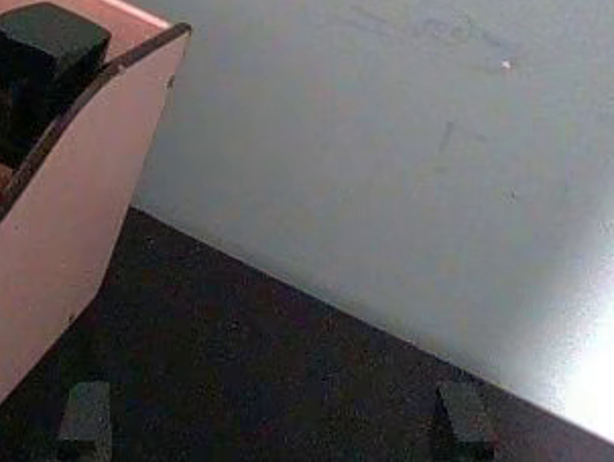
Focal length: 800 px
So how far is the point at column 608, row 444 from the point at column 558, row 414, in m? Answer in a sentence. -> Measured in 3D, the distance from the point at column 608, row 444 to the point at column 558, row 414 is 0.032 m.
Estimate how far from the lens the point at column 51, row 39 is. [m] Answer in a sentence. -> The point at column 51, row 39 sits 0.223 m from the camera.
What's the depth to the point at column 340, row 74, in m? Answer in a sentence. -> The point at column 340, row 74 is at a depth of 0.407 m.
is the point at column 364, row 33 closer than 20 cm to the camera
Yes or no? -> No.
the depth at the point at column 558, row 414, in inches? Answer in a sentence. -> Relative to the camera, the point at column 558, row 414 sits at a depth of 18.7 in.
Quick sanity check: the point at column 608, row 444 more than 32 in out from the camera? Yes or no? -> No.
